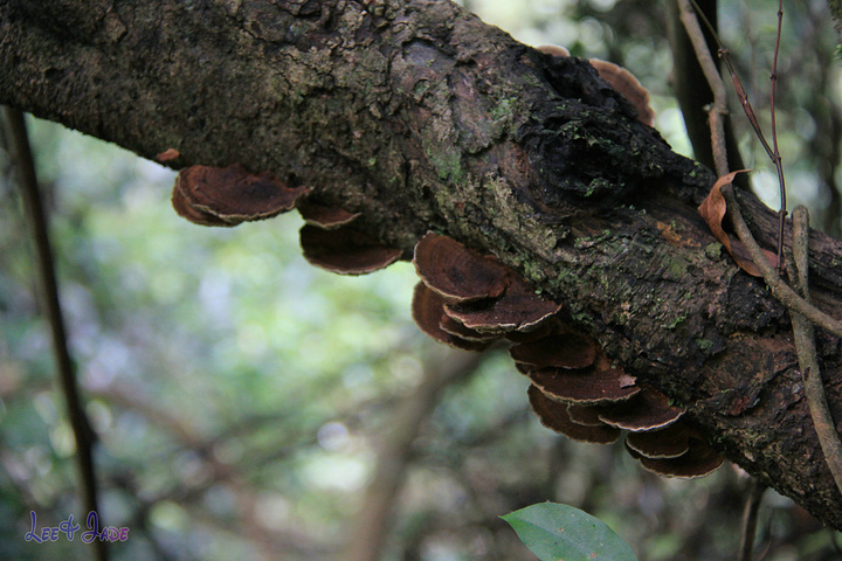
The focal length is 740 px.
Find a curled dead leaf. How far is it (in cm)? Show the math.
Pixel: (725, 239)
Edge pixels: (711, 187), (754, 276)
Apparent size = sqrt((754 - 711)**2 + (276 - 187)**2) = 99 px
Real size ~ 4.3 cm
Distance from the camera = focal length * real size / apparent size = 740 * 4.3 / 99 = 32.1 cm
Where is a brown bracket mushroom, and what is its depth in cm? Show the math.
Pixel: (230, 195)
Edge pixels: (173, 194), (306, 192)
Apparent size = sqrt((306 - 173)**2 + (194 - 192)**2) = 133 px
Real size ~ 6.8 cm
Distance from the camera = focal length * real size / apparent size = 740 * 6.8 / 133 = 37.8 cm
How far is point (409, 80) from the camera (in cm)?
33.2
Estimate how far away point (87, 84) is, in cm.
37.6
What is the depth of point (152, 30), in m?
0.357
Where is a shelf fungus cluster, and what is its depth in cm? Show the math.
Pixel: (471, 319)
Edge pixels: (186, 170), (719, 459)
Apparent size = sqrt((719 - 186)**2 + (459 - 170)**2) = 606 px
Real size ~ 28.4 cm
Distance from the camera = focal length * real size / apparent size = 740 * 28.4 / 606 = 34.7 cm
